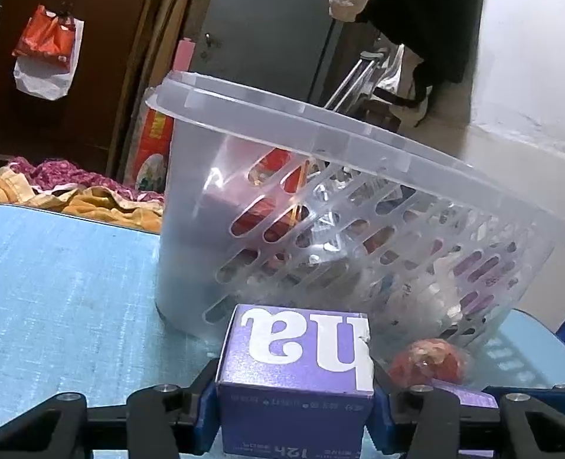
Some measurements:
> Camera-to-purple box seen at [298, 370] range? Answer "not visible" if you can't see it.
About 12 cm
